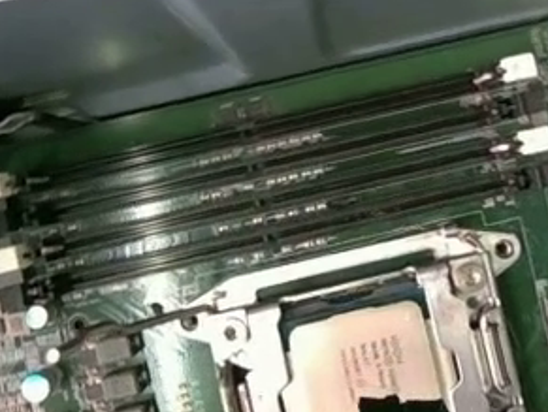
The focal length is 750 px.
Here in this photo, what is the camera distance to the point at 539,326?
0.704ft

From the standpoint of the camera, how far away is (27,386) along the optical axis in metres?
0.221

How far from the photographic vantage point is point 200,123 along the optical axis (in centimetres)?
22.1

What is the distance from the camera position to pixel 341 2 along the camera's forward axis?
14.7 centimetres

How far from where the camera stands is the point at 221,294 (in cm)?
22.1

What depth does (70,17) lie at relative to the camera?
0.435 ft

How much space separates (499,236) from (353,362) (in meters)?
0.056

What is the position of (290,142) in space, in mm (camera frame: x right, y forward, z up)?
(5, 218, 19)

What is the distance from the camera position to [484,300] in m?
0.211

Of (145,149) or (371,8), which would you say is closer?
(371,8)

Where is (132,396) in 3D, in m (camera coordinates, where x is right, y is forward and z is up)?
(-0.040, 0.225, -0.054)

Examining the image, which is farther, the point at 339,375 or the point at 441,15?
the point at 339,375

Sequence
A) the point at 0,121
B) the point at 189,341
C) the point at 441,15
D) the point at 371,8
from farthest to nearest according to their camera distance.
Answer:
the point at 189,341 → the point at 0,121 → the point at 441,15 → the point at 371,8

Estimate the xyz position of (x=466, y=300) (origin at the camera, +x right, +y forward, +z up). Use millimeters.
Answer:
(55, 211, -27)

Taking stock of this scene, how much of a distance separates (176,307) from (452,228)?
8.4 centimetres

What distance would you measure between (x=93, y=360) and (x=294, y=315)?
6.1 centimetres

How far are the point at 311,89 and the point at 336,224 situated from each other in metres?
0.040

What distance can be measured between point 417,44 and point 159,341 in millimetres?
114

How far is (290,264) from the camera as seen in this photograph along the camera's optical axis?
22.0cm

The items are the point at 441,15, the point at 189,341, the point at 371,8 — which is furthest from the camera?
the point at 189,341

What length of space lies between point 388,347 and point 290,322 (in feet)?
0.093

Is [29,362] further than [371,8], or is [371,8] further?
[29,362]

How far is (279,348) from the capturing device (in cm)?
21.4
